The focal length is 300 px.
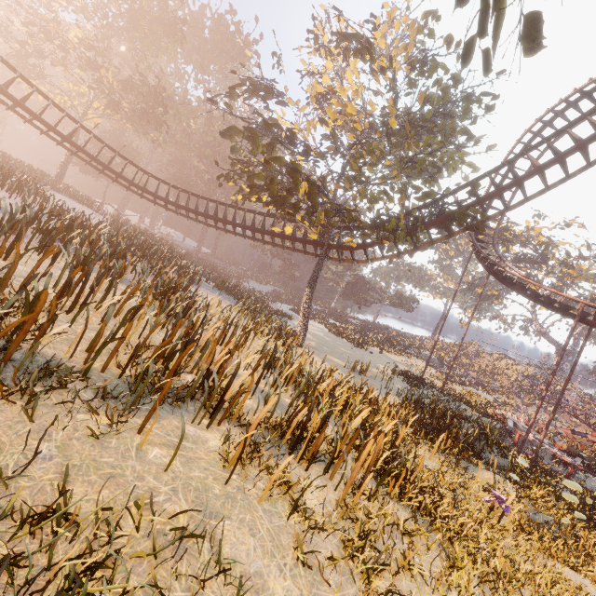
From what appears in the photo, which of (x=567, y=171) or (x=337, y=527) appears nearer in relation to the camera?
(x=337, y=527)

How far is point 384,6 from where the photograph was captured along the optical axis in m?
17.5

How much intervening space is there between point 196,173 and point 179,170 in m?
3.03

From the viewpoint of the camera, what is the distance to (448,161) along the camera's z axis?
1495cm

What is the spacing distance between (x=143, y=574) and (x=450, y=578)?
166 inches

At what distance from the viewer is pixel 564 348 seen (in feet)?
52.0

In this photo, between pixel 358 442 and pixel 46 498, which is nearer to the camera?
pixel 46 498

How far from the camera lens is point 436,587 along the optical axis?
424 centimetres

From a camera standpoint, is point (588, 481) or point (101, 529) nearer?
point (101, 529)

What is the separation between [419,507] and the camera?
627 centimetres

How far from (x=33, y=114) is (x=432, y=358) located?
173ft

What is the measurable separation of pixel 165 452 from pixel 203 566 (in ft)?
5.00

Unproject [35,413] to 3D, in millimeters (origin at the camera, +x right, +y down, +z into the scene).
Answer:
(-2945, 1302, 3348)

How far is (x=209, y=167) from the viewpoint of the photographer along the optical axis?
58594 millimetres

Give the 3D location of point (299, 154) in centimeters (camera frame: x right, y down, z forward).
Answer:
(6, -630, 1305)

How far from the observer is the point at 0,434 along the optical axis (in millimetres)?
2887

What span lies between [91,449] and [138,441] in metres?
0.59

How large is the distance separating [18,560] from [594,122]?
21165 millimetres

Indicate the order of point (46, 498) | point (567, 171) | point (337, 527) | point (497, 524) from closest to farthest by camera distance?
point (46, 498), point (337, 527), point (497, 524), point (567, 171)

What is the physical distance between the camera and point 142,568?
8.14ft

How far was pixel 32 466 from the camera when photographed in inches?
109

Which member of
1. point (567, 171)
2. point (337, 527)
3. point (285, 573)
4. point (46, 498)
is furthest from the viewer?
point (567, 171)

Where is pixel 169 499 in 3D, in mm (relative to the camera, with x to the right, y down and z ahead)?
(-1407, 2215, 3273)
